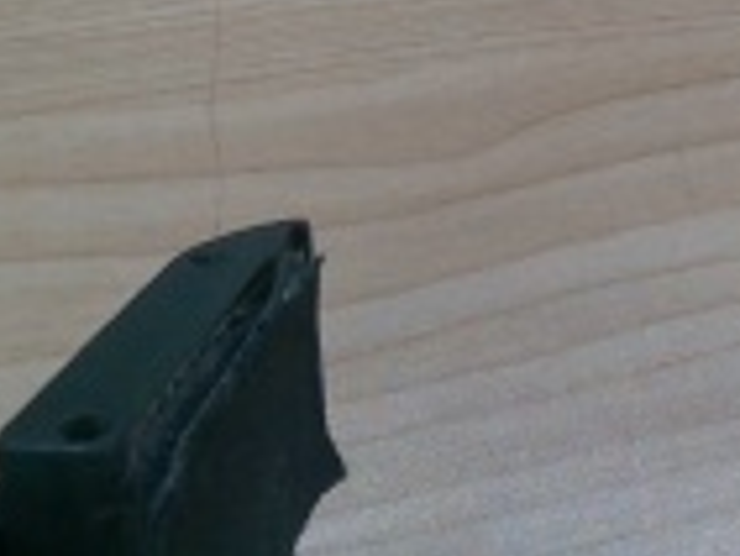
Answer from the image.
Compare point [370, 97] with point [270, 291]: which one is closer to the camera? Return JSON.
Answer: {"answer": "point [270, 291]"}
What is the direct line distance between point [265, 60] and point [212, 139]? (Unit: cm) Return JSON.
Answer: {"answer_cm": 1.5}
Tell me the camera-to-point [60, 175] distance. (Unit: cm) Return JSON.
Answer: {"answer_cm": 16.5}
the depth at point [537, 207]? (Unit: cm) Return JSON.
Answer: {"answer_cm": 15.1}
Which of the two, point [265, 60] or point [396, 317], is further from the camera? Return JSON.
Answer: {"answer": "point [265, 60]"}
